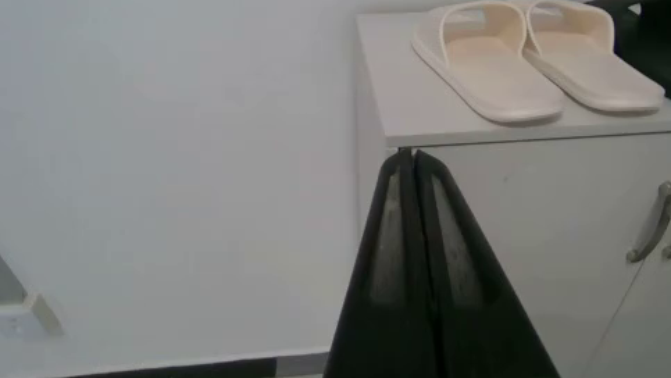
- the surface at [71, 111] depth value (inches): 22.5
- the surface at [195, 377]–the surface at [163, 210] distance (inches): 15.8
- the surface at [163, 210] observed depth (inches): 26.2
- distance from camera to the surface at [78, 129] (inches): 23.1
